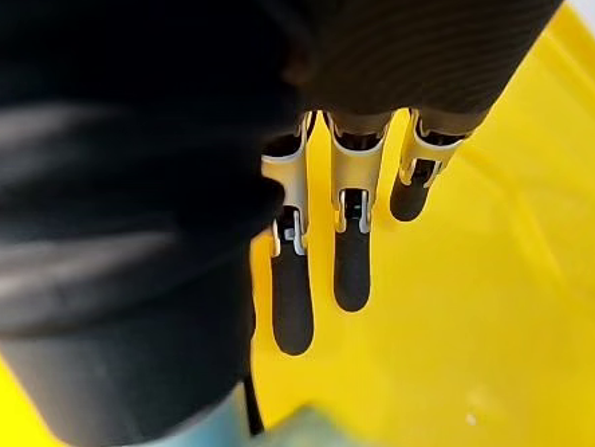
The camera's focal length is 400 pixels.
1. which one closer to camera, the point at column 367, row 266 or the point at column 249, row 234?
the point at column 249, row 234
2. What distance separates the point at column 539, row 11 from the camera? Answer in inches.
2.4 in
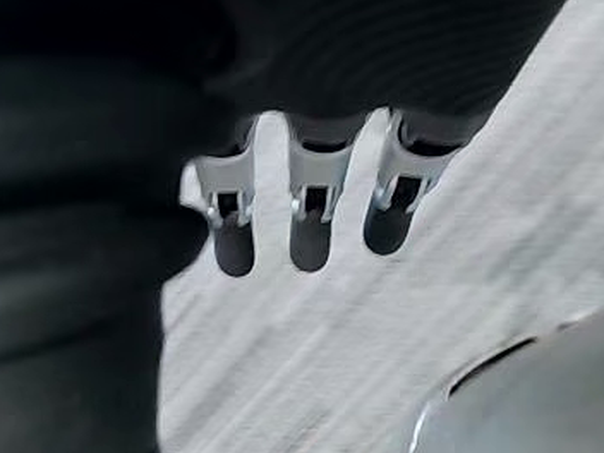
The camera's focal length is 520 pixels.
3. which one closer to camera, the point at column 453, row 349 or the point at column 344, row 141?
the point at column 344, row 141
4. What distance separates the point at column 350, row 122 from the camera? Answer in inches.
4.1 in
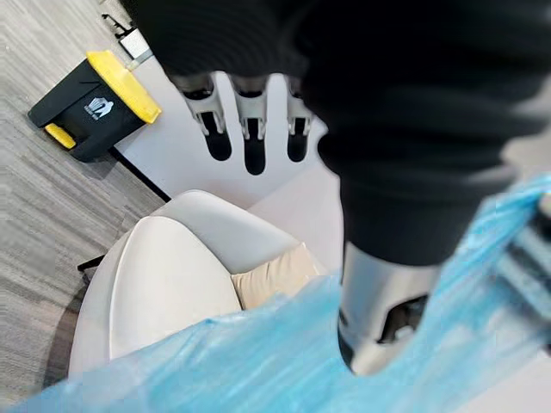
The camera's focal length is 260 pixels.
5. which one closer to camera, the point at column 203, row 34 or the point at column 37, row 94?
the point at column 203, row 34
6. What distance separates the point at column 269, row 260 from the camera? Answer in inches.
41.5 in
